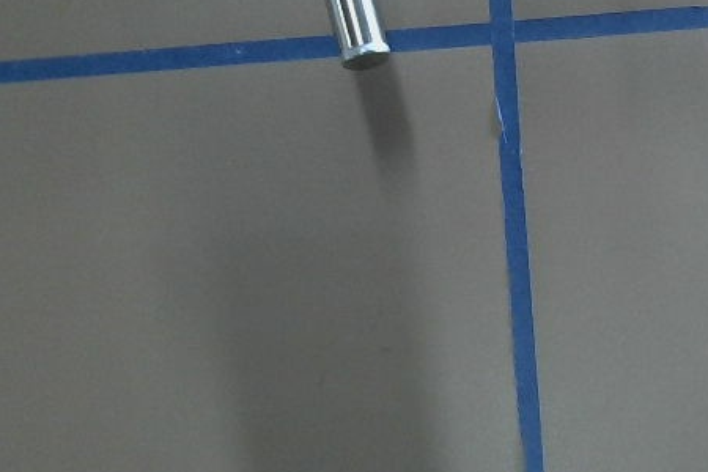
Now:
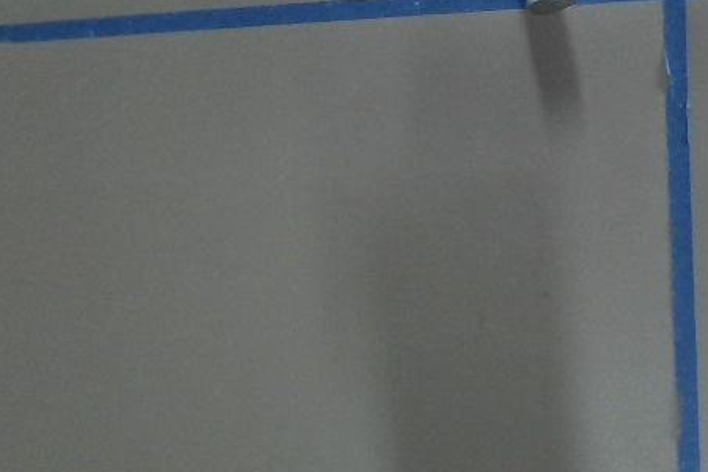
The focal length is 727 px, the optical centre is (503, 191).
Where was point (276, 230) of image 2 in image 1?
[96, 296]
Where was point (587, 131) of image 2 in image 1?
[422, 180]
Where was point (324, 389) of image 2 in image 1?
[159, 461]
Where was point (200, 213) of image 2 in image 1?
[10, 281]
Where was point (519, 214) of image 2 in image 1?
[357, 268]
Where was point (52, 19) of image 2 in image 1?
out of view
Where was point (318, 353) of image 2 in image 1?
[150, 423]
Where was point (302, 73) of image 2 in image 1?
[117, 127]
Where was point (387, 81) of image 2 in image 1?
[210, 133]
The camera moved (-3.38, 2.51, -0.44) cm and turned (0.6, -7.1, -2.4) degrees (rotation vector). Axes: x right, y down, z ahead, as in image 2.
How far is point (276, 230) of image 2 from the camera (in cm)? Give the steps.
Same point in image 1: (96, 296)
Lens distortion: small
Without the rotation = (96, 296) rotated by (-0.6, 7.1, 2.4) degrees = (203, 283)
Parallax in x = 203 − 276 = -73 px
Pixels from centre = 203 − 503 = -300 px
Depth = (focal length × move right − pixels from centre × move ahead) / parallax = (727 × (-3.38) − (-300) × (-0.44)) / (-73) = (-2457.26 − 132) / (-73) = -2589.26 / (-73) = 35.5 cm
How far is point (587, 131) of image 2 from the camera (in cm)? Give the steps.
Same point in image 1: (422, 180)
Lens distortion: small
Without the rotation = (422, 180) rotated by (-0.6, 7.1, 2.4) degrees = (513, 186)
Parallax in x = 513 − 587 = -74 px
Pixels from centre = 513 − 503 = 10 px
Depth = (focal length × move right − pixels from centre × move ahead) / parallax = (727 × (-3.38) − 10 × (-0.44)) / (-74) = (-2457.26 − (-4.4)) / (-74) = -2452.86 / (-74) = 33.1 cm
